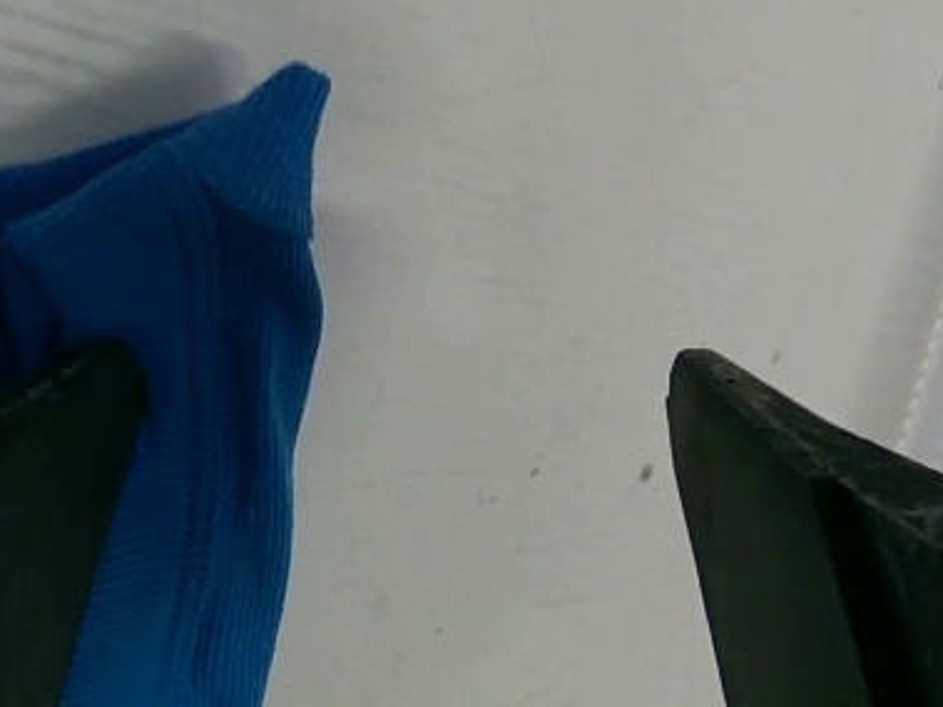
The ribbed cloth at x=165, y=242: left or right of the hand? For the ribbed cloth at x=165, y=242, it's left.
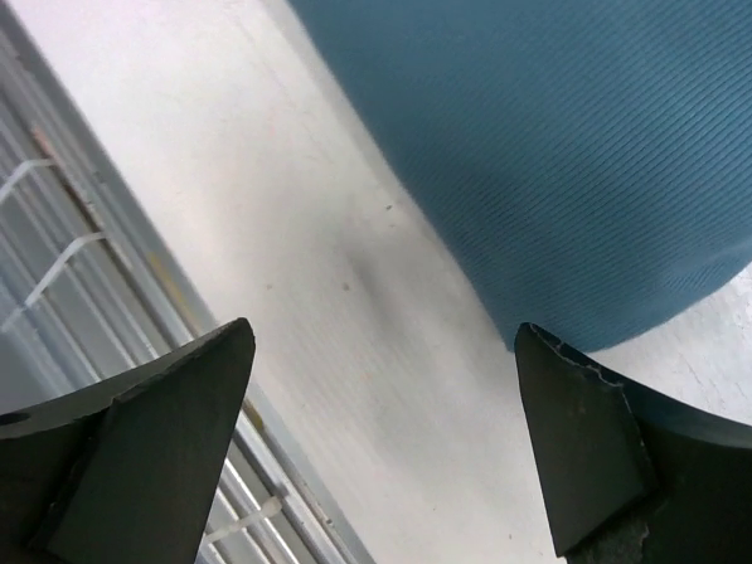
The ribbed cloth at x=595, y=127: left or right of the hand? For the ribbed cloth at x=595, y=127, it's right.
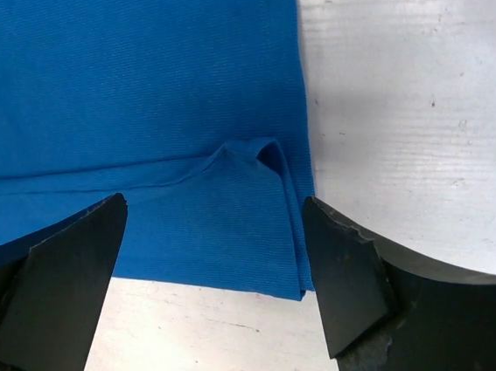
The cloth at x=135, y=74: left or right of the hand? For the cloth at x=135, y=74, it's left.
